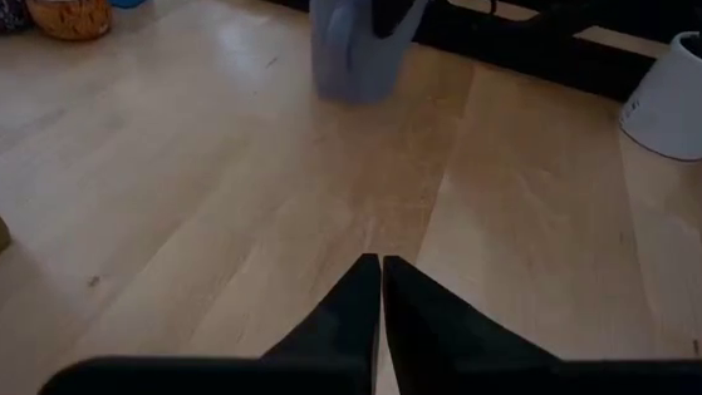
Of the spot at pixel (538, 231) and the spot at pixel (244, 121), the more distant from the viewpoint is the spot at pixel (244, 121).
By my estimate, the spot at pixel (528, 241) is 25.1 cm from the camera.
Along the camera's viewing axis, the spot at pixel (234, 166) is 26.4 cm out.
The z-distance from the camera to the spot at pixel (561, 126) is 34.9 cm.
In the depth comparison of the spot at pixel (657, 258) and the spot at pixel (103, 301), the closer one is the spot at pixel (103, 301).
The real-world distance between the spot at pixel (103, 301) and the spot at pixel (657, 258) is approximately 31.6 cm.
